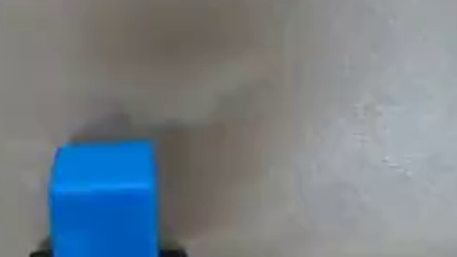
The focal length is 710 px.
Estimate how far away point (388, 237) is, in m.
0.15
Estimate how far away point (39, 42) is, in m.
0.14
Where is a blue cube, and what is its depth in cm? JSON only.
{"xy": [102, 186], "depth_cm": 12.8}
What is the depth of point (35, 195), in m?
0.15
